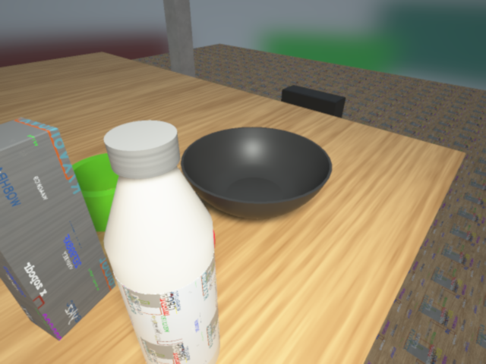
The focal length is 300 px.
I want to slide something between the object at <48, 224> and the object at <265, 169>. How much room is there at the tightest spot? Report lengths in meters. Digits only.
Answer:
0.103
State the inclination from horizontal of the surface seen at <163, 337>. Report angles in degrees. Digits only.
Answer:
90
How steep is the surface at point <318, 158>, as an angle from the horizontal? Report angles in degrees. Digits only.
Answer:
68
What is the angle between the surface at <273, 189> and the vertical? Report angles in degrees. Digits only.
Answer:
90
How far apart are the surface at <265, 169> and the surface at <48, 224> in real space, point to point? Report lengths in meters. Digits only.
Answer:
0.283
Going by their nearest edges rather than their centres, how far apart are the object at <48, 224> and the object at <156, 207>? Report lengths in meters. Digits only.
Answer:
0.060
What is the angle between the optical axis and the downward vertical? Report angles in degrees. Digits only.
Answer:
56
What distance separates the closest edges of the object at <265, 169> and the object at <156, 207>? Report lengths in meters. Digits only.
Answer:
0.086
